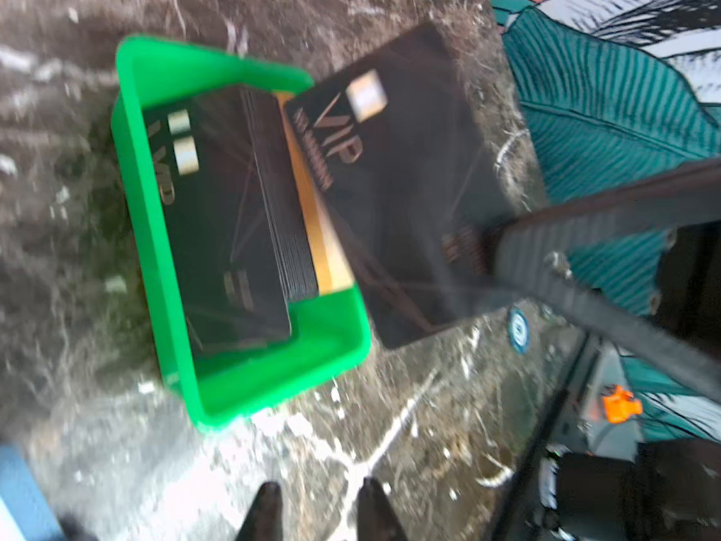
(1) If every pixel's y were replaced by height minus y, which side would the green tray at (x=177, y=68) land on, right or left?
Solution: left
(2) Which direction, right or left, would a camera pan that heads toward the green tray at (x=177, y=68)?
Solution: left
